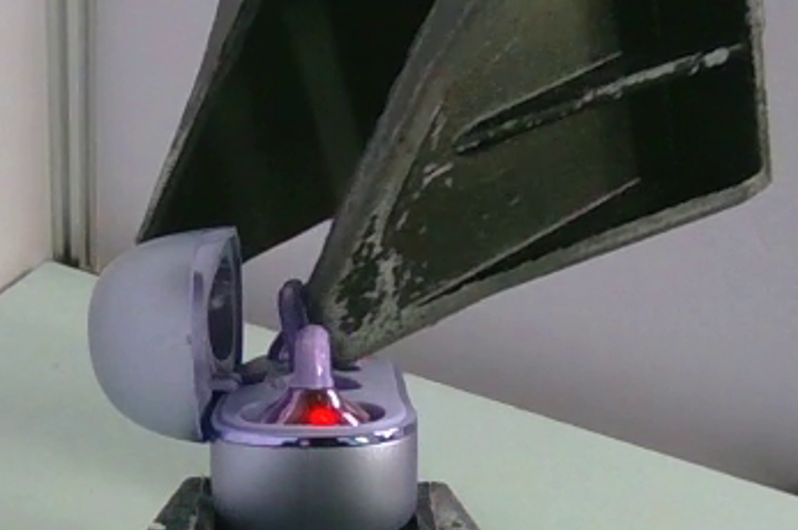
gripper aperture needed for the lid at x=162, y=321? 1.9 centimeters.
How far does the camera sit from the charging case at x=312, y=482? 12.0 centimeters.
